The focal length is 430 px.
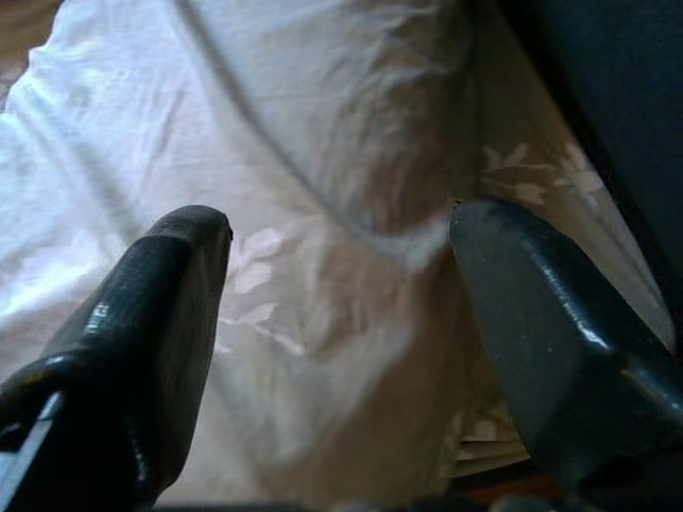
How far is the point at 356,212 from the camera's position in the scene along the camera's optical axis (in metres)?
0.214

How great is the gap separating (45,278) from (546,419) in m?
0.257

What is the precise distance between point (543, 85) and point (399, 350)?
11.39 inches

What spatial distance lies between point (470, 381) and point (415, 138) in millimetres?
162

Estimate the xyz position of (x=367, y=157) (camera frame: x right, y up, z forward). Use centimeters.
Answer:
(1.4, 5.1, 22.7)

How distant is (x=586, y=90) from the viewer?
12.16 inches

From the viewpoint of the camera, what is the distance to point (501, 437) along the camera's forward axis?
27.8 cm

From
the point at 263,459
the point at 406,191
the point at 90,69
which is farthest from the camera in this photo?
the point at 90,69

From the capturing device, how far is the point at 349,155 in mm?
226

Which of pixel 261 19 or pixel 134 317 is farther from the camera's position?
pixel 261 19

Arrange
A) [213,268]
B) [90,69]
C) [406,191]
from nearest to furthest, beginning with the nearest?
[213,268] → [406,191] → [90,69]

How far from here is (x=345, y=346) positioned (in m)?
0.188

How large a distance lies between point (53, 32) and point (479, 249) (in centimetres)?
40.4

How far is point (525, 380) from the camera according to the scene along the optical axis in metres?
0.073

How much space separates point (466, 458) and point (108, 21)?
0.406 meters

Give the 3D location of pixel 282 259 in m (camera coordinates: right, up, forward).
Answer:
(-0.028, -0.003, 0.205)

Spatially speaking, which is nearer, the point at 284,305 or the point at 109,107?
the point at 284,305

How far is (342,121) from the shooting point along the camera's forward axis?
232mm

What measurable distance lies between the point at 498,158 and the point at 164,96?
25.3 centimetres

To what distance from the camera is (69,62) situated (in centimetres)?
31.8

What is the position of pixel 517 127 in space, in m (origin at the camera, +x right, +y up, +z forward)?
(0.147, 0.104, 0.353)

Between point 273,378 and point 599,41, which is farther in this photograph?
point 599,41

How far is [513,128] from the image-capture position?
35.3 cm
